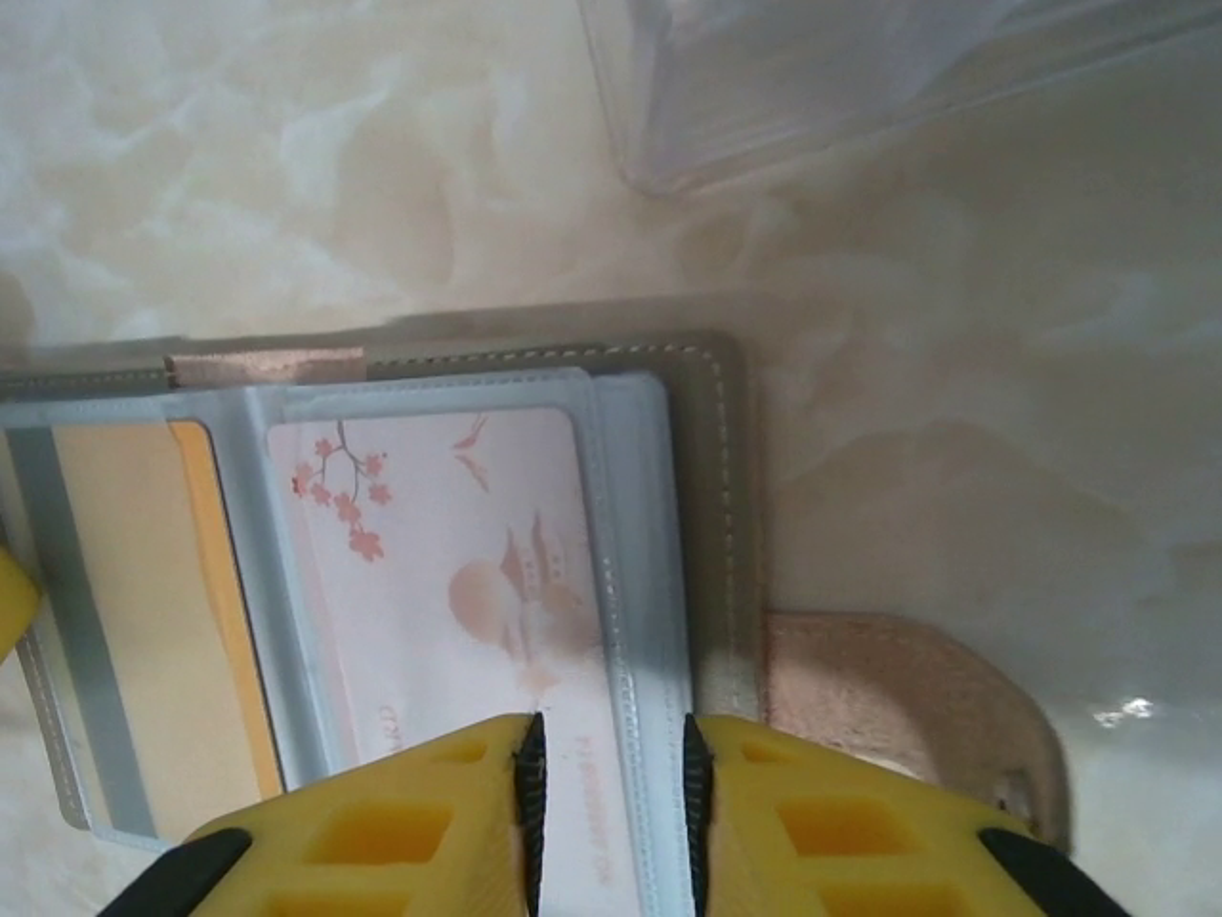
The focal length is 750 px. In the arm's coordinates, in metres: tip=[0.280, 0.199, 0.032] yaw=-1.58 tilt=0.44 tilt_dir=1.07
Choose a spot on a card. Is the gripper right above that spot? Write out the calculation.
Card: at (440, 526)
Spot straight below the gripper: (660, 682)
Offset right in the image ≈ -0.033 m
Offset up in the image ≈ 0.021 m
Image right, in the arm's axes = (cos(yaw), sin(yaw)) = (cos(-1.58), sin(-1.58)) = (-0.009, -1.000)
Image up, in the arm's axes = (-sin(yaw), cos(yaw)) = (1.000, -0.009)
Move = offset right × image right + offset up × image up = -0.033 × (-0.009, -1.000) + 0.021 × (1.000, -0.009) = (0.021, 0.033) m
New position = tip + move = (0.280, 0.199) + (0.021, 0.033) = (0.301, 0.232) m
Length of the move = √(0.021² + 0.033²) = 0.039 m
Lined up (within 0.02 m)? 0.039 ≥ 0.02, so no
